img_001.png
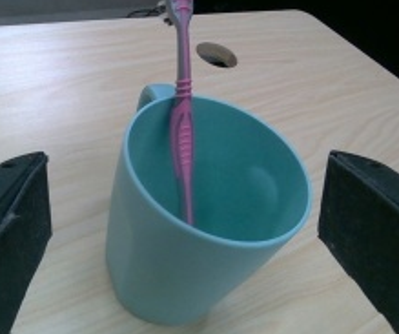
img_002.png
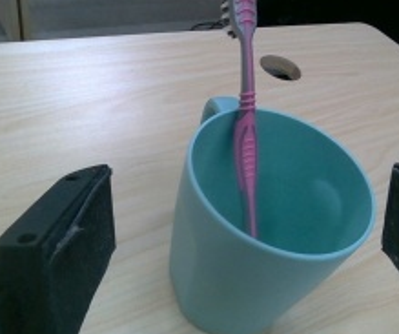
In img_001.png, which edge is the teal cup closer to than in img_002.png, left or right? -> left
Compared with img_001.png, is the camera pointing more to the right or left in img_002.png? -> left
